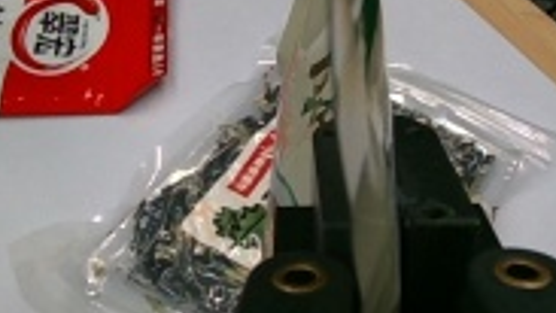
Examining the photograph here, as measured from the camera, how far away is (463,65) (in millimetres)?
451

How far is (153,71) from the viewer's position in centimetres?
42.1

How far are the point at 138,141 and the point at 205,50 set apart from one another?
89 millimetres

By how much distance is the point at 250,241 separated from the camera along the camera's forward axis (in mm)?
332

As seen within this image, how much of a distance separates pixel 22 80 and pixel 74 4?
7.8cm

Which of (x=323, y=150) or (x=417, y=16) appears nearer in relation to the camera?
(x=323, y=150)

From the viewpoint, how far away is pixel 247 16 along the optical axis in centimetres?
47.3

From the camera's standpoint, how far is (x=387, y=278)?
0.256 feet

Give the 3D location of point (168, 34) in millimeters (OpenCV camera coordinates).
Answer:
(-75, -84, 456)

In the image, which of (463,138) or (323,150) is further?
(463,138)

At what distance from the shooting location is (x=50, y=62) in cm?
43.0

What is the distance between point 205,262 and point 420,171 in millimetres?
245

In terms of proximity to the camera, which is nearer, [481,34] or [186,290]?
[186,290]

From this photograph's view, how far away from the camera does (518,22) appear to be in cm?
51.2

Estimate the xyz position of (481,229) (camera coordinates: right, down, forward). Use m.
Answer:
(0.025, 0.009, 0.081)

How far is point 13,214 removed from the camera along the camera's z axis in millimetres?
357
